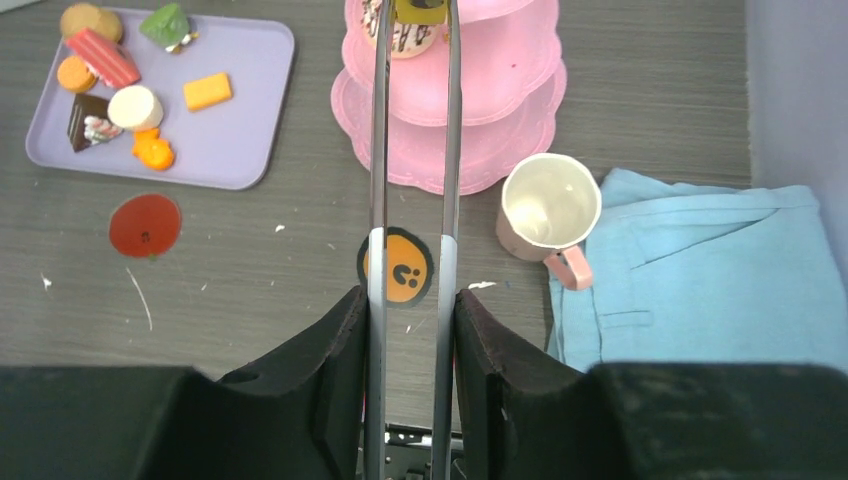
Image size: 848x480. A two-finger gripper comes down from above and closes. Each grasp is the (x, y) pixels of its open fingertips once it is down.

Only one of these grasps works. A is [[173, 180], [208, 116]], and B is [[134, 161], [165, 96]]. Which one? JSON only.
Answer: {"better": "B", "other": "misses"}

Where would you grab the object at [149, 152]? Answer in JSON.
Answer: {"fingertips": [[101, 148], [132, 84]]}

